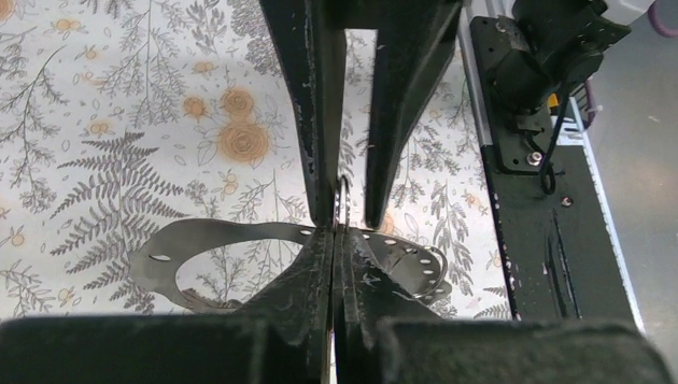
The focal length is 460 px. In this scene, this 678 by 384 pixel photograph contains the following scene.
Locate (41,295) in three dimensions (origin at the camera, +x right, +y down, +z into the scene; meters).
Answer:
(-0.216, 0.075, 0.338)

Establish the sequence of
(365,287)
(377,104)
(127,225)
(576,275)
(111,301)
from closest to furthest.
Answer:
(365,287) → (377,104) → (111,301) → (127,225) → (576,275)

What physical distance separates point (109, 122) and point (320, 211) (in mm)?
324

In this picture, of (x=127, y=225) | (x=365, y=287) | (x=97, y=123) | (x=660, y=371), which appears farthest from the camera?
(x=97, y=123)

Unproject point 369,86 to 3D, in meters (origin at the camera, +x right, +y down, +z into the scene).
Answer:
(0.031, -0.108, 0.471)

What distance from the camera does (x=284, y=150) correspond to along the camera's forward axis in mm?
423

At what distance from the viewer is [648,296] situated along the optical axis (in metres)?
0.439

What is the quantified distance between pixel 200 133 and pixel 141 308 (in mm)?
154

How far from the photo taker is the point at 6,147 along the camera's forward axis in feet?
1.224

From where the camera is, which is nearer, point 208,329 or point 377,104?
point 208,329

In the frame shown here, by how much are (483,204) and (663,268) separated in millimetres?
196

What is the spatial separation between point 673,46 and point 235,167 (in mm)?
593

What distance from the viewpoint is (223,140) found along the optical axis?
1.360ft

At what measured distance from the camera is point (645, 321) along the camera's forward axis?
0.427 metres

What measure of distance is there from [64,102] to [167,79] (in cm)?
8.8

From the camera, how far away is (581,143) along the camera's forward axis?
19.52 inches

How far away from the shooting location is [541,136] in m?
0.479

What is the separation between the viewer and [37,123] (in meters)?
0.386

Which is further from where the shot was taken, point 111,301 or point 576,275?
point 576,275

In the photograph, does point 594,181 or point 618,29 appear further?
point 594,181

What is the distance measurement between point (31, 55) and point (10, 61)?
0.017 meters

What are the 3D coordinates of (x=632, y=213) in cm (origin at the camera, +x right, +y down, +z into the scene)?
(30.6, 2.2, 47.4)

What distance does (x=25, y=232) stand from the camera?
1.153ft
